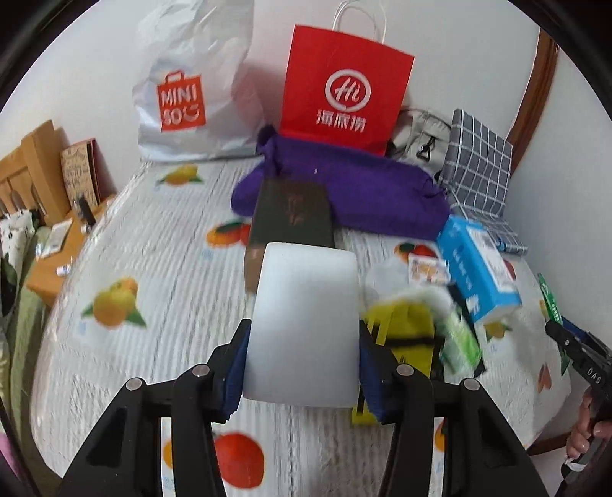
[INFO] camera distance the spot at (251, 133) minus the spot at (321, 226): 15 cm.
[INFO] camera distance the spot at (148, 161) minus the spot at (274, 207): 13 cm.
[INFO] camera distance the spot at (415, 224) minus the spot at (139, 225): 5 cm.
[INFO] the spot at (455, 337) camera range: 19 cm.
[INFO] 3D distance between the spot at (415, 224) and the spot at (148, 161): 49 cm.
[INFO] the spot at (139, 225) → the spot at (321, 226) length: 24 cm.
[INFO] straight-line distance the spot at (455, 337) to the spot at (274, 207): 22 cm.
